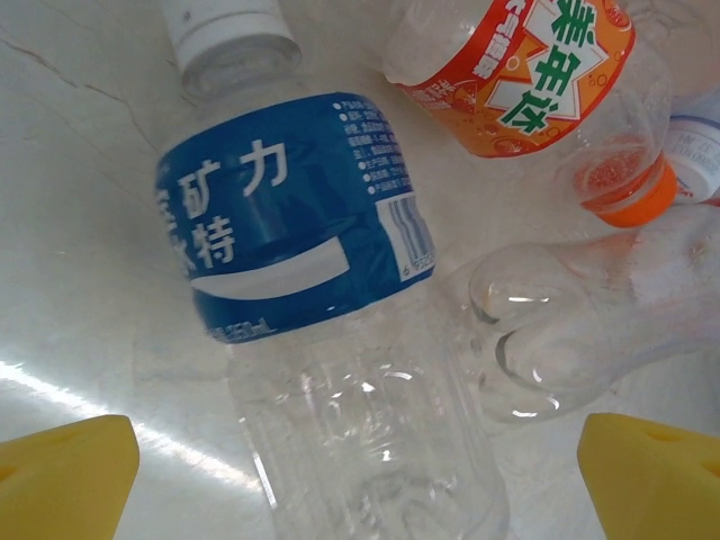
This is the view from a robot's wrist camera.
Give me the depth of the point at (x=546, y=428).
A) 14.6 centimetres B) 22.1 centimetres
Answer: B)
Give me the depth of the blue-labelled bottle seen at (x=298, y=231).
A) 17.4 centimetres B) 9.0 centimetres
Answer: B)
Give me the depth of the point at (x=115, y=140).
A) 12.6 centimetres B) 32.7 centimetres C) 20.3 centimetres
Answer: A)
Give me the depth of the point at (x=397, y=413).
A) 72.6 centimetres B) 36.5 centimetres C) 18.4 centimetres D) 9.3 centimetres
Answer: C)
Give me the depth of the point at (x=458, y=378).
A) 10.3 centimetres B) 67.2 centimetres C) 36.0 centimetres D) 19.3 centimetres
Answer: D)
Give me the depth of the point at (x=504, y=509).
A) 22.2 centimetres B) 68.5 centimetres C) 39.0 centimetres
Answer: A)
